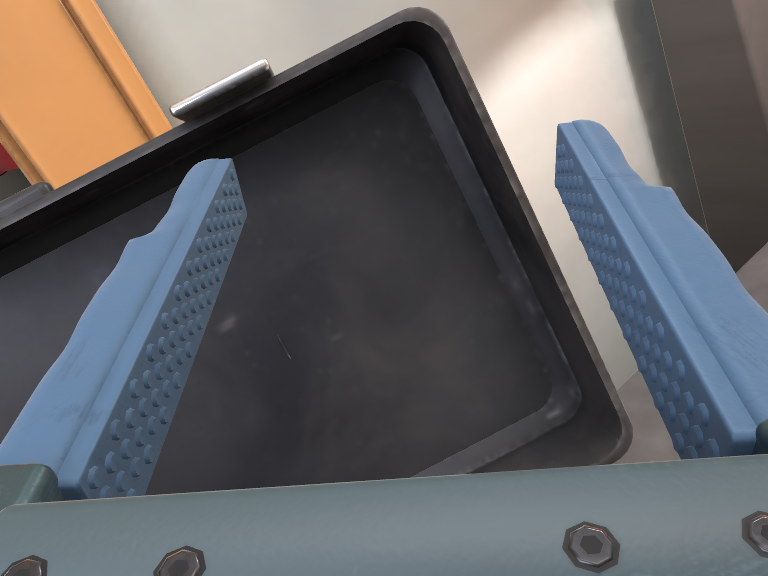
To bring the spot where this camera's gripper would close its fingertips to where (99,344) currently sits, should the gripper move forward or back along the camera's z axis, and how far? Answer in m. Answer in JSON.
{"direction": "back", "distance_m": 0.061}

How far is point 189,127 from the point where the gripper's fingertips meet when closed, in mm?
115

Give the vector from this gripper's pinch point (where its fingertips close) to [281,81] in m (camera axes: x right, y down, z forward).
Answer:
(-0.042, -0.048, 0.080)

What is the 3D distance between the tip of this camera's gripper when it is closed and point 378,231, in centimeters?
14.2

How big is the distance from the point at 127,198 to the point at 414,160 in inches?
5.25

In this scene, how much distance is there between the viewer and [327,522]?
0.200 feet

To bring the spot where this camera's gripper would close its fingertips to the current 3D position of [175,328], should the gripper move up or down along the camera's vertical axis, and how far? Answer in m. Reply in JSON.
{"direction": "down", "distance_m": 0.038}

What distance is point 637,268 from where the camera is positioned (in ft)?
0.349

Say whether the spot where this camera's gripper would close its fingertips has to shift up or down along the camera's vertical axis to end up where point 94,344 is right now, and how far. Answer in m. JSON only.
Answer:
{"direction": "down", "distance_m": 0.039}

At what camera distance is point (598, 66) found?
0.808 m

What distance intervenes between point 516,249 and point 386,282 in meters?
0.064

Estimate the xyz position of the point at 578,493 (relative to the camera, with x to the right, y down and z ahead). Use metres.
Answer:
(0.018, 0.019, 0.060)

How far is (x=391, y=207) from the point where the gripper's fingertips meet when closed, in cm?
14.1

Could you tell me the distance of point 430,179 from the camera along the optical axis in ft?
1.004

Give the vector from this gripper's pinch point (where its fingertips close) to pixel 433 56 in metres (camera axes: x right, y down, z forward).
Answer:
(0.018, -0.069, 0.109)

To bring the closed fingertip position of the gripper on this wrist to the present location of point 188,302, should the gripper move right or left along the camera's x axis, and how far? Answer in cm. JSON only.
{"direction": "left", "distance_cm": 4.1}

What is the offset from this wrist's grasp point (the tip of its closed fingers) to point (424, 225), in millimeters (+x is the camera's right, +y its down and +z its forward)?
(17, 0, 143)

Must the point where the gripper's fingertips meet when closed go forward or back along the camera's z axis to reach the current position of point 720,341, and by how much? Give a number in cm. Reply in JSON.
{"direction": "back", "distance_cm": 7.7}

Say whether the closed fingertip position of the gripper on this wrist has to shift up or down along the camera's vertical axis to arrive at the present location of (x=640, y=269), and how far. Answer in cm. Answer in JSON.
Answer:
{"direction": "down", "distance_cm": 2.7}
